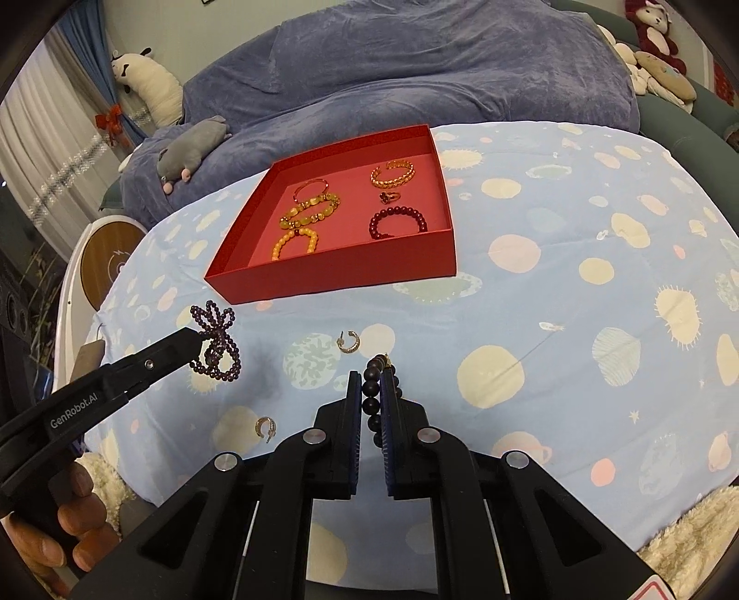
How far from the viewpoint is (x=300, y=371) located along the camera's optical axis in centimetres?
22.1

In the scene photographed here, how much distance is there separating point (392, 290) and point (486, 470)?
7.23 inches

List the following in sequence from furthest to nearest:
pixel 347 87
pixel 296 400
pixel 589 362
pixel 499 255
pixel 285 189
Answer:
1. pixel 347 87
2. pixel 285 189
3. pixel 499 255
4. pixel 296 400
5. pixel 589 362

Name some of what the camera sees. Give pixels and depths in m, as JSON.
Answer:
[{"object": "open red box", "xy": [337, 268], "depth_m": 0.231}, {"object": "cloth", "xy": [554, 277], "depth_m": 0.200}]

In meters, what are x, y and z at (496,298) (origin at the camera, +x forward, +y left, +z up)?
(0.206, -0.097, 0.009)

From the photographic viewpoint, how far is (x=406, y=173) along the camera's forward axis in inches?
12.79

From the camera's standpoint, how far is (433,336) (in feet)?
0.672

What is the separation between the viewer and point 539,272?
0.679 ft

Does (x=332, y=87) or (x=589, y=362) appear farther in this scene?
(x=332, y=87)

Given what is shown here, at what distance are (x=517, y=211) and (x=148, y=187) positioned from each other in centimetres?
141.5

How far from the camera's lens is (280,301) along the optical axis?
27.0cm

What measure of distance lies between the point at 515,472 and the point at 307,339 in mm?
200

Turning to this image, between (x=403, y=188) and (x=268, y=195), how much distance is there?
19.4cm

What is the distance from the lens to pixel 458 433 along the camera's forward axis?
0.160 m

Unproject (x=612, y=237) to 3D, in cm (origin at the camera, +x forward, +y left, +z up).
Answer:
(20.0, -23.8, 7.3)

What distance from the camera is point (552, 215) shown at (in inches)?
9.30

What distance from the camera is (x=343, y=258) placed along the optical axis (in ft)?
0.725
